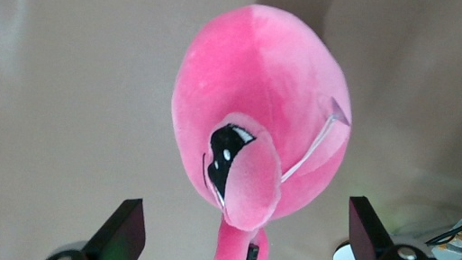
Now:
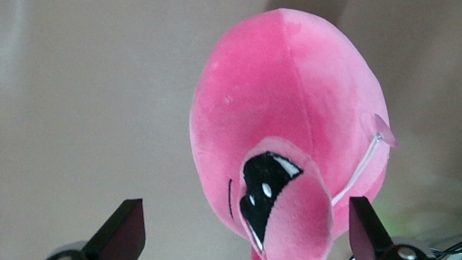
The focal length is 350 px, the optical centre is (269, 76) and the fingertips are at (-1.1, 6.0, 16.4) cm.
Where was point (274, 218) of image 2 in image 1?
[230, 176]
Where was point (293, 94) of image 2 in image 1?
[257, 78]
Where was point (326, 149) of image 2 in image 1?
[284, 126]
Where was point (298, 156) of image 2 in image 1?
[253, 127]
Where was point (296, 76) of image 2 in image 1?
[261, 63]
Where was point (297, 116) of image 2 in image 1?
[260, 97]
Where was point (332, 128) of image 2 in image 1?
[290, 107]
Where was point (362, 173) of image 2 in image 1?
[318, 147]
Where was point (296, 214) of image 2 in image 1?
[247, 172]
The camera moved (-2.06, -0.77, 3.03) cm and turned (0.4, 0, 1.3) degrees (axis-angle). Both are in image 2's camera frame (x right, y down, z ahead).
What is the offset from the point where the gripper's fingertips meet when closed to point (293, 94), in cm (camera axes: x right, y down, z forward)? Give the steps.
Same point in image 1: (257, 78)
Lens distortion: small
With the camera's turn undone = (257, 78) rotated by (-0.4, 0, -1.3) degrees = (257, 81)
Parallax in x = 257 - 293 = -36 px
Pixels from centre = 257 - 269 = -12 px
Depth = (focal length × move right - pixels from centre × move ahead) / parallax = (350 × (-2.06) - (-12) × 3.03) / (-36) = (-721 - (-36.36)) / (-36) = -684.64 / (-36) = 19.0 cm
Right of the camera = (x - centre x) × depth / focal length = (293 - 269) × 19.0 / 350 = 1.3 cm
Down from the camera = (y - centre y) × depth / focal length = (94 - 76) × 19.0 / 350 = 1.0 cm
Offset = (right, down, depth) - fingertips = (1.3, 1.0, 19.0) - (-1.1, 6.0, 16.4) = (2.4, -5.0, 2.6) cm
Is that point where the fingertips would close? no
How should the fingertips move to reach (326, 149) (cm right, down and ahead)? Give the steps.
Same point in image 1: (284, 126)
Lens distortion: small
With the camera's turn undone = (284, 126) rotated by (-0.4, 0, -1.3) degrees = (285, 128)
Parallax in x = 285 - 326 = -41 px
Pixels from centre = 285 - 269 = 16 px
Depth = (focal length × move right - pixels from centre × move ahead) / parallax = (350 × (-2.06) - 16 × 3.03) / (-41) = (-721 - 48.48) / (-41) = -769.48 / (-41) = 18.8 cm
Right of the camera = (x - centre x) × depth / focal length = (326 - 269) × 18.8 / 350 = 3.1 cm
Down from the camera = (y - centre y) × depth / focal length = (149 - 76) × 18.8 / 350 = 3.9 cm
Offset = (right, down, depth) - fingertips = (3.1, 3.9, 18.8) - (-1.1, 6.0, 16.4) = (4.2, -2.1, 2.4) cm
Is that point where the fingertips would close? no
